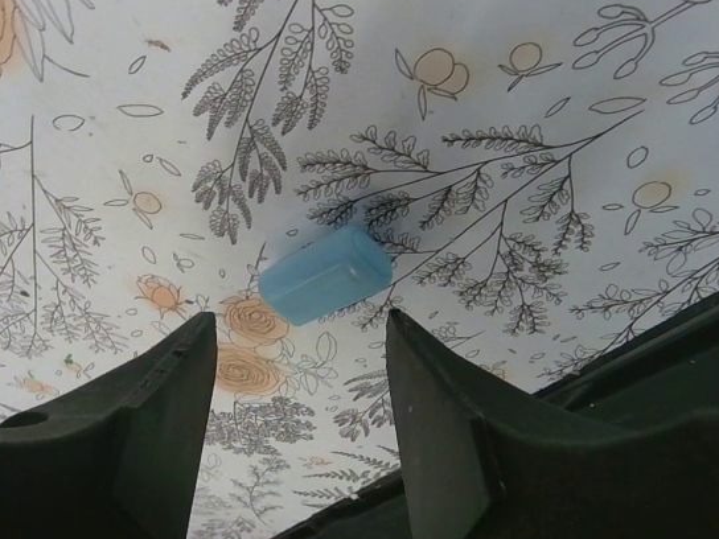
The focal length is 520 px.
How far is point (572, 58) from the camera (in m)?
0.116
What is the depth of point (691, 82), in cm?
11.5
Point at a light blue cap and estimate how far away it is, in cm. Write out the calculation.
Position in the image: (340, 270)
Edge pixels: (309, 244), (340, 307)
Size in pixels = sqrt((340 - 309)^2 + (307 - 244)^2) = 70 px
True size: about 2.2 cm
Distance = focal length * true size / size in pixels = 520 * 2.2 / 70 = 16.3 cm
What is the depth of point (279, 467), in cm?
30.7
